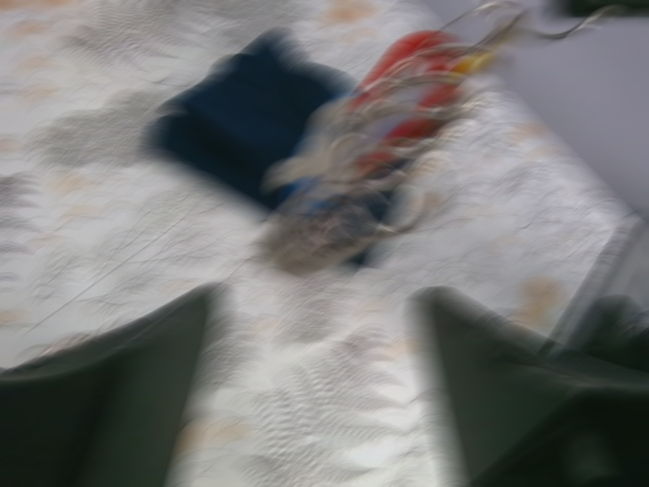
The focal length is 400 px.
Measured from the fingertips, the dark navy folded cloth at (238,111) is 26.4 cm away.
